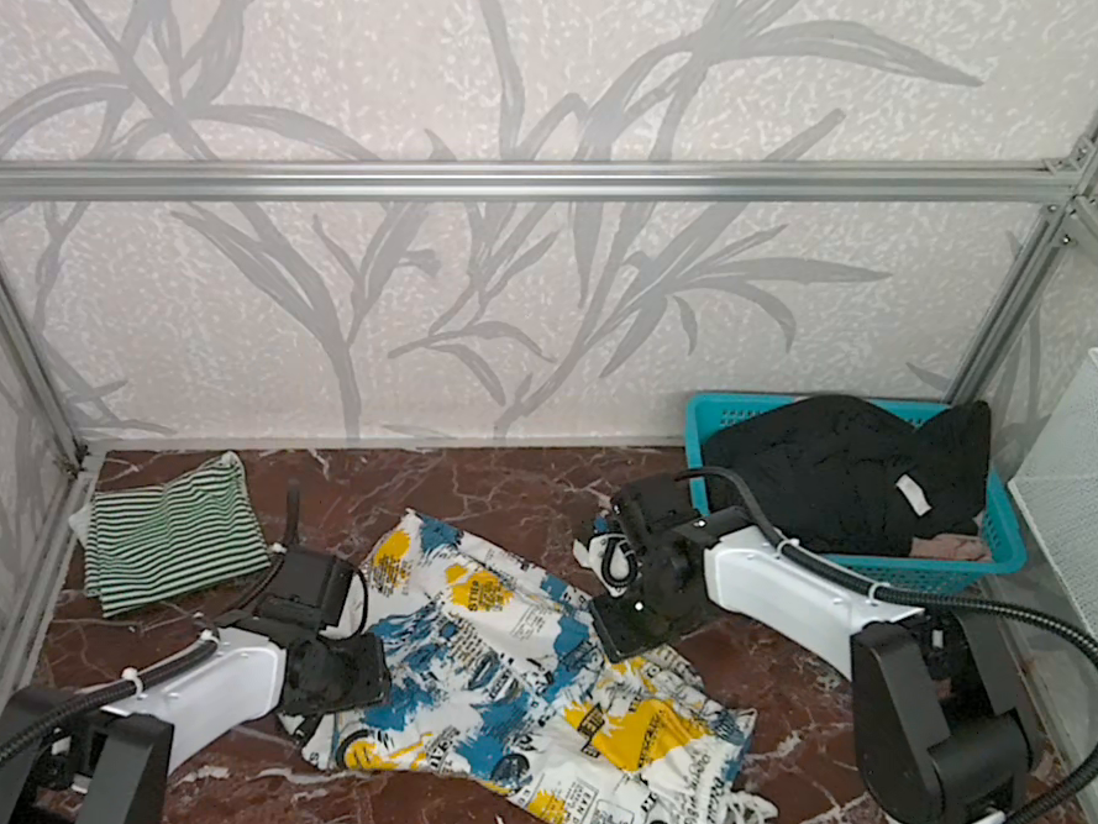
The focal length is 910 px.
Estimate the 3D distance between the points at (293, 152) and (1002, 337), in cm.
86.9
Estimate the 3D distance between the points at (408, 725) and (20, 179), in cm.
70.2
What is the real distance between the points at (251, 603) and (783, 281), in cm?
74.4
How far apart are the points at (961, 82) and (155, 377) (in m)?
0.984
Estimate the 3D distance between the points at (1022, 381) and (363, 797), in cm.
92.5
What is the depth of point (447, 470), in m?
1.226
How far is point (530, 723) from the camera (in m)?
0.957
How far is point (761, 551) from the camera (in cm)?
69.7
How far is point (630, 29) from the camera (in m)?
0.875
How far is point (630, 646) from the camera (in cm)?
89.3
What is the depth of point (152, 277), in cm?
108.2
